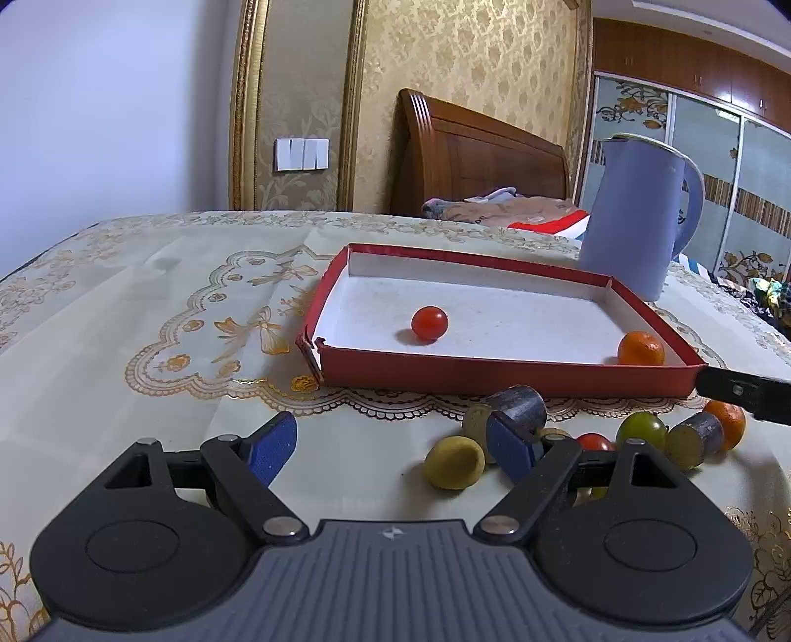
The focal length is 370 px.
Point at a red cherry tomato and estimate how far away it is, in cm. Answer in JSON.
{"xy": [429, 323], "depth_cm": 27.5}
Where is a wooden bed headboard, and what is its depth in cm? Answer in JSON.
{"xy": [474, 153], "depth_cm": 142.2}
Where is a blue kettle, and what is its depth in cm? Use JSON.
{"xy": [637, 217], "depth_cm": 41.1}
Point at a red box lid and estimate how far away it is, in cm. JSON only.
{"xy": [494, 380], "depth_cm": 21.8}
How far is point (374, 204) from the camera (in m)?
1.244
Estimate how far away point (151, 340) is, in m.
0.246
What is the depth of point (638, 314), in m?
0.332
